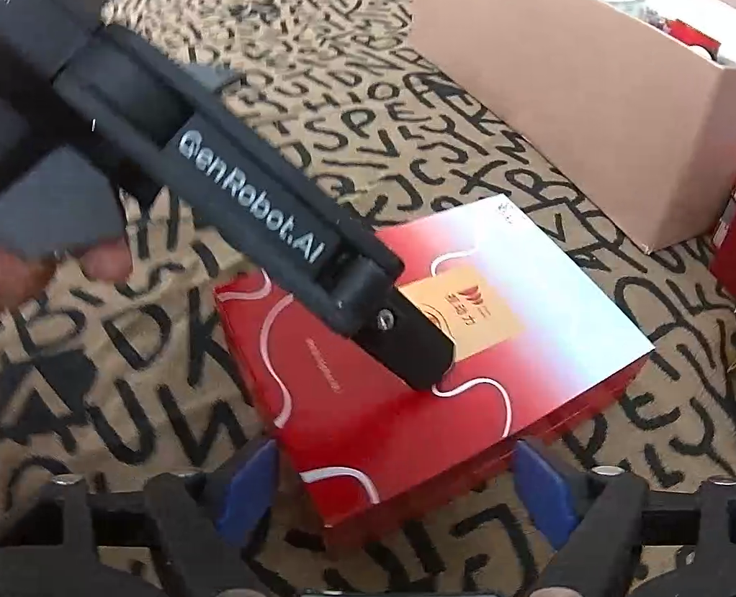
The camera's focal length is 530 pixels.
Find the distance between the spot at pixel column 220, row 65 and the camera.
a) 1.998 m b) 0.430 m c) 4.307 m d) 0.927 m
b)
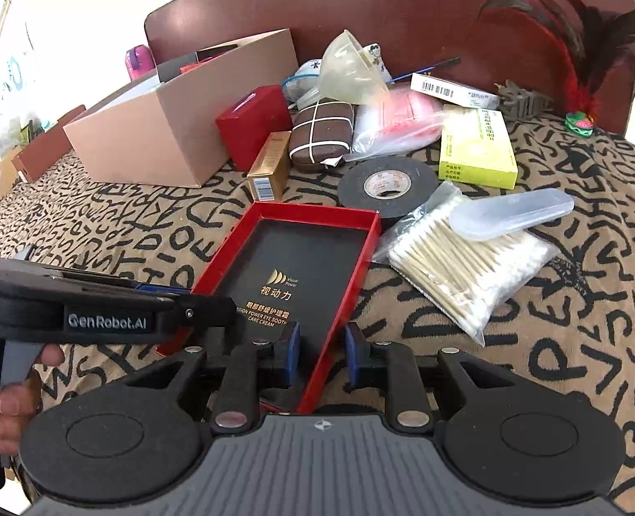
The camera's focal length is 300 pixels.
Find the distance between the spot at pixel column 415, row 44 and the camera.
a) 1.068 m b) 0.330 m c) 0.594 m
b)
